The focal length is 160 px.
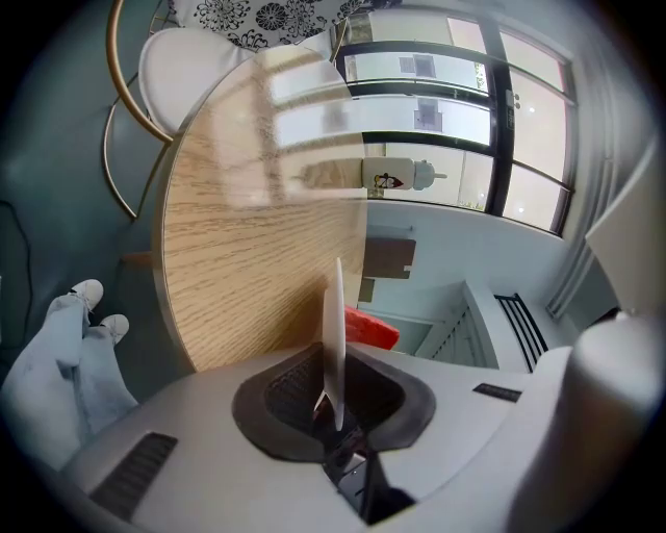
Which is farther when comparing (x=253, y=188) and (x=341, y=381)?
(x=341, y=381)

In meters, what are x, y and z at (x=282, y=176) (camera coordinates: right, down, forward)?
(-0.027, -0.051, 0.080)

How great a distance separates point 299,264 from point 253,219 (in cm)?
5.2

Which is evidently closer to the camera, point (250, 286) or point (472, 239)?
point (250, 286)

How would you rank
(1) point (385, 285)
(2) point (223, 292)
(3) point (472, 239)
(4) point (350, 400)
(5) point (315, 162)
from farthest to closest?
(1) point (385, 285) → (3) point (472, 239) → (5) point (315, 162) → (4) point (350, 400) → (2) point (223, 292)

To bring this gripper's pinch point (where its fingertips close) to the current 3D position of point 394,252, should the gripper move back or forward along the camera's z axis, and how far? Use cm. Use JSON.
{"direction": "forward", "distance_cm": 203.3}

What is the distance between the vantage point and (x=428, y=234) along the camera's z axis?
202.9cm

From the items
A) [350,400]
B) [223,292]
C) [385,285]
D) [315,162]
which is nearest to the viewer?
[223,292]

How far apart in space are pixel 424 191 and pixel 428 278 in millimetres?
1385

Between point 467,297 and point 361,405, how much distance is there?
112.94 inches

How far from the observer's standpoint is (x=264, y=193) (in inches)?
2.74

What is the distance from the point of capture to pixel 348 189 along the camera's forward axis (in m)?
0.23

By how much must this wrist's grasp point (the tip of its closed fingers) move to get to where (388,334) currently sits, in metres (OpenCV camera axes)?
(0.046, 0.010, 0.024)

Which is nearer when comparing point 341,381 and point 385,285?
point 341,381

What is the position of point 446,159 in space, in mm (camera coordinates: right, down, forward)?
(1676, -1537, 1691)

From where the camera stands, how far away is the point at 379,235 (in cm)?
231.0

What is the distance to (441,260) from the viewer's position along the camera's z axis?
2119mm

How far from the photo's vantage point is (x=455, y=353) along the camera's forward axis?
2.13 m

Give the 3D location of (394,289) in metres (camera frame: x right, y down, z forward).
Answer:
(1.155, 0.418, 2.675)

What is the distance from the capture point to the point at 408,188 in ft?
1.11

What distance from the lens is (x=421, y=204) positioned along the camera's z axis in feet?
6.43

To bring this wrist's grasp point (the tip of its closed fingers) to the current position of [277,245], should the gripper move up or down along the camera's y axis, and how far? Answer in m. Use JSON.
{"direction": "up", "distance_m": 0.065}

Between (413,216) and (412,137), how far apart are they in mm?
1141

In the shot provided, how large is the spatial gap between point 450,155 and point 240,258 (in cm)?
284.3

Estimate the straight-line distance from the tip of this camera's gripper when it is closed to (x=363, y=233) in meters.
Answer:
0.42

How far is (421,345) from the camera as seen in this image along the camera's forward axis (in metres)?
3.09

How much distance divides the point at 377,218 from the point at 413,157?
1.07m
